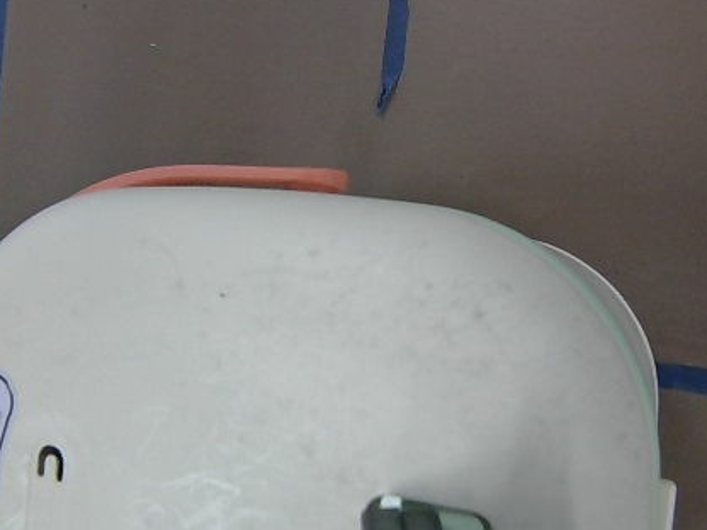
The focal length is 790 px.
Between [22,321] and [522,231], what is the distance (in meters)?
0.208

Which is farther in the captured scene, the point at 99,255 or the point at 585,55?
the point at 585,55

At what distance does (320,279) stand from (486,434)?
0.046 meters

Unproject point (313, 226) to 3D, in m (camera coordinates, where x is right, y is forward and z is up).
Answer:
(-0.009, 0.173, 0.008)

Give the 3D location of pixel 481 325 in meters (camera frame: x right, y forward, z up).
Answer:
(0.025, 0.155, -0.012)

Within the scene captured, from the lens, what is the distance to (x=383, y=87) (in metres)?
0.357

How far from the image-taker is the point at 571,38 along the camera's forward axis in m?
0.325

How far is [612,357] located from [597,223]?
6.76 inches

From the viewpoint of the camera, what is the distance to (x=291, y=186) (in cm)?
21.2

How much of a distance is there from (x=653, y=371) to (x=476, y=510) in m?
0.163

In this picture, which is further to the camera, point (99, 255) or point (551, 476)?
point (99, 255)

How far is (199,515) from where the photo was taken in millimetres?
172

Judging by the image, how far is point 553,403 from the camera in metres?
0.151

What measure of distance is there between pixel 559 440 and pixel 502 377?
0.016m

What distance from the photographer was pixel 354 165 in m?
0.363

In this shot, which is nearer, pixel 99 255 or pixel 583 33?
pixel 99 255

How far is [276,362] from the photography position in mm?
167

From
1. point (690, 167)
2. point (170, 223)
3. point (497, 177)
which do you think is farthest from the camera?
point (497, 177)

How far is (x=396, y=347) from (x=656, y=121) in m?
0.203

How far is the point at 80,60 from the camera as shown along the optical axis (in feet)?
1.402

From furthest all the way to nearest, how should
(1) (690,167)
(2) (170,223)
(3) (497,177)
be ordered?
(3) (497,177)
(1) (690,167)
(2) (170,223)

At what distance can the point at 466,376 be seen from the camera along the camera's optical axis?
0.154 metres

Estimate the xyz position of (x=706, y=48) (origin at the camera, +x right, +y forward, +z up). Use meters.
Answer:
(0.135, 0.306, 0.083)
